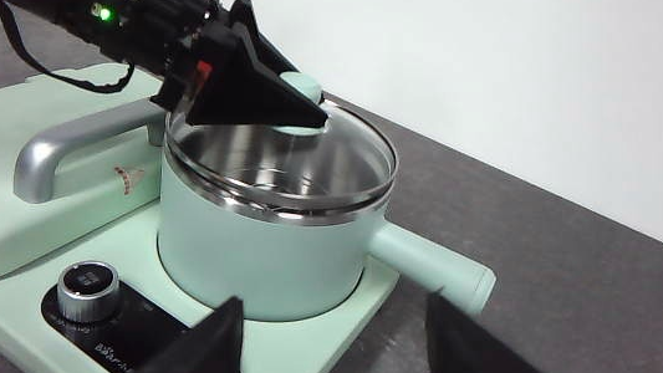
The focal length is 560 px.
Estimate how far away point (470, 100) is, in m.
0.739
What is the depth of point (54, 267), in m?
0.356
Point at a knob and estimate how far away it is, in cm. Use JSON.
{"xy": [90, 281], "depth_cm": 32.7}
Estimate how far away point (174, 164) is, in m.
0.335
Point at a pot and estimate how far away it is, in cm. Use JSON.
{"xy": [271, 211], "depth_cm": 31.6}
